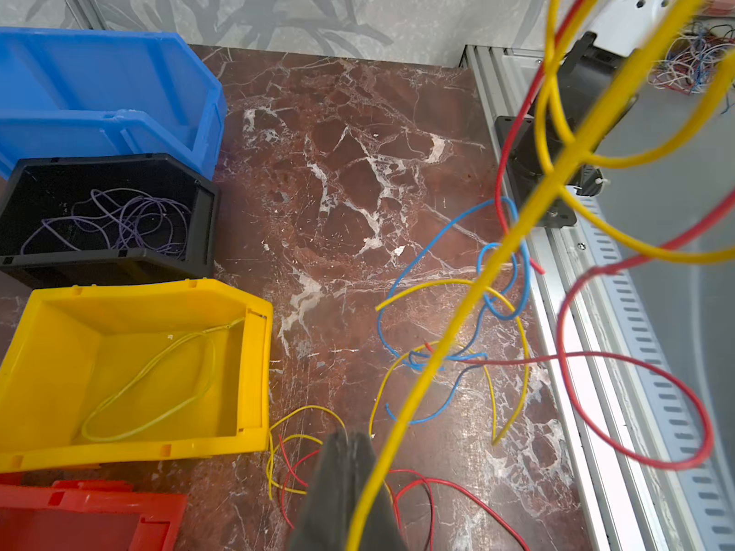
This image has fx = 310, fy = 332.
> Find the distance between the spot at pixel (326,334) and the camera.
32.0 cm
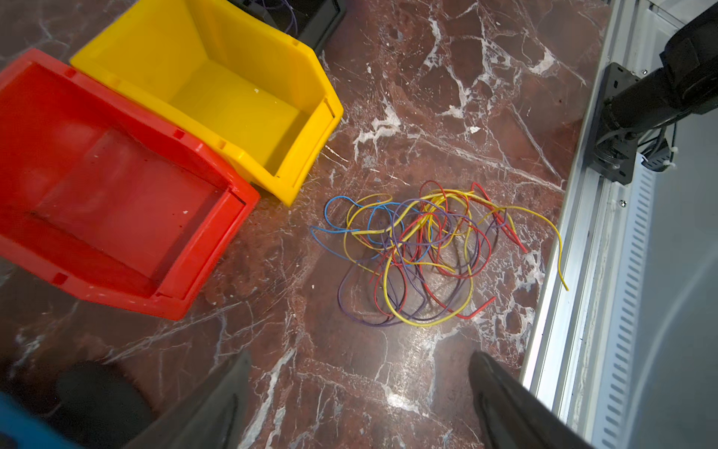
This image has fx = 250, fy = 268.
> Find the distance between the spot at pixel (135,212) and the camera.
24.1 cm
